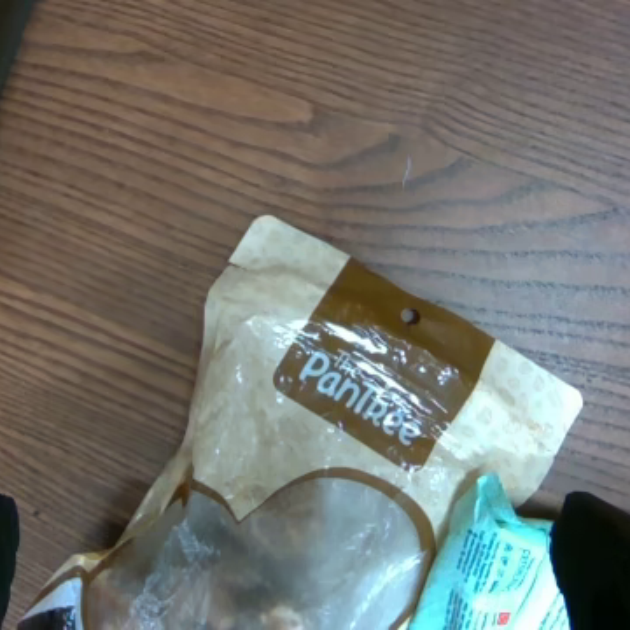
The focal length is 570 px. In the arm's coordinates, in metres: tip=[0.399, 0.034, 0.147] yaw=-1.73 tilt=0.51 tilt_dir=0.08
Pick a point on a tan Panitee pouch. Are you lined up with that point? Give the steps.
Tan Panitee pouch: pixel (368, 403)
Spot straight below the gripper: (318, 416)
Gap right in the picture ≈ 0.019 m
Gap up in the picture ≈ 0.005 m
Picture right, in the arm's axes = (cos(yaw), sin(yaw)) = (cos(-1.73), sin(-1.73)) = (-0.159, -0.987)
Picture up, in the arm's axes = (-sin(yaw), cos(yaw)) = (0.987, -0.159)
Move = gap right × picture right + gap up × picture up = 0.019 × (-0.159, -0.987) + 0.005 × (0.987, -0.159) = (0.002, -0.020) m
New position = tip + move = (0.399, 0.034) + (0.002, -0.020) = (0.401, 0.014) m
Length of the move = √(0.002² + (-0.020)²) = 0.02010 m
Lined up (within 0.02 m)? 0.02010 ≥ 0.02, so no
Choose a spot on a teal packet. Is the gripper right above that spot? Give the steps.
Teal packet: pixel (492, 588)
Spot straight below the gripper: (318, 416)
Gap right in the picture ≈ 0.063 m
Gap up in the picture ≈ -0.060 m
Picture right, in the arm's axes = (cos(yaw), sin(yaw)) = (cos(-1.73), sin(-1.73)) = (-0.159, -0.987)
Picture up, in the arm's axes = (-sin(yaw), cos(yaw)) = (0.987, -0.159)
Move = gap right × picture right + gap up × picture up = 0.063 × (-0.159, -0.987) + (-0.060) × (0.987, -0.159) = (-0.069, -0.053) m
New position = tip + move = (0.399, 0.034) + (-0.069, -0.053) = (0.330, -0.019) m
Length of the move = √((-0.069)² + (-0.053)²) = 0.087 m
Lined up (within 0.02 m)? 0.087 ≥ 0.02, so no
